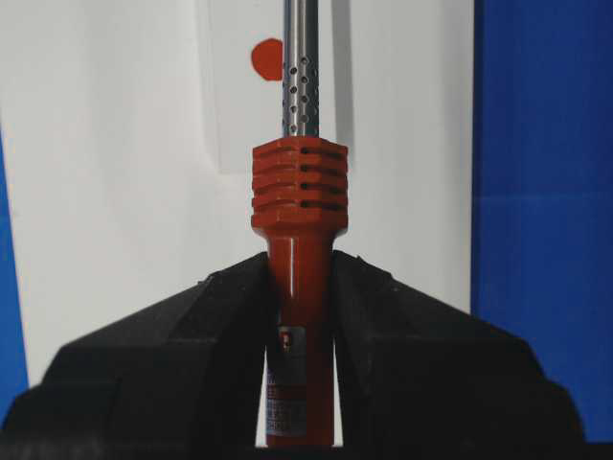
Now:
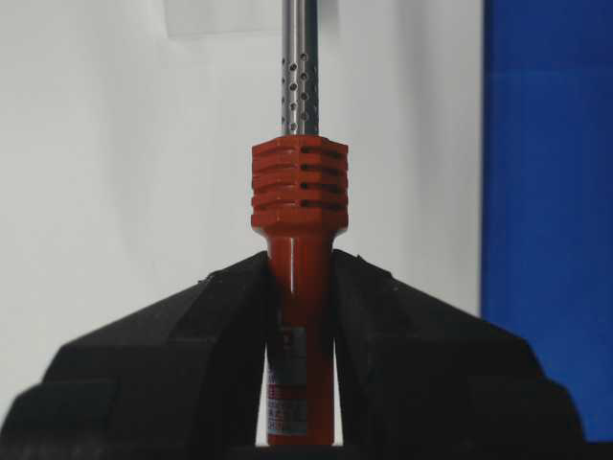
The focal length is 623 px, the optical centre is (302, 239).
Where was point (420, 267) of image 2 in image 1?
hidden
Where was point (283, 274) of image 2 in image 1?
moved
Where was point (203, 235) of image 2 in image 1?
hidden
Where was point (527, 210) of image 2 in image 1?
[511, 310]
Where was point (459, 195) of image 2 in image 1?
[452, 298]
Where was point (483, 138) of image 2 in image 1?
[472, 250]
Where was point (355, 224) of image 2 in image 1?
hidden
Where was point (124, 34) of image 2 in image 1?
[180, 165]
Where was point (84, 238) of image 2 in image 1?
hidden
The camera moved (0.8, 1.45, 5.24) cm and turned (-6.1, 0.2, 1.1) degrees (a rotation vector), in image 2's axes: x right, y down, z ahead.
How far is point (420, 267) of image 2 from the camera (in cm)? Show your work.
Match in image 1: hidden, so can't triangulate
Depth by eye: about 28.8 cm
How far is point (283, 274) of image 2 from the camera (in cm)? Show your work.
Match in image 1: it moved, so can't triangulate
Depth by eye: about 14.3 cm
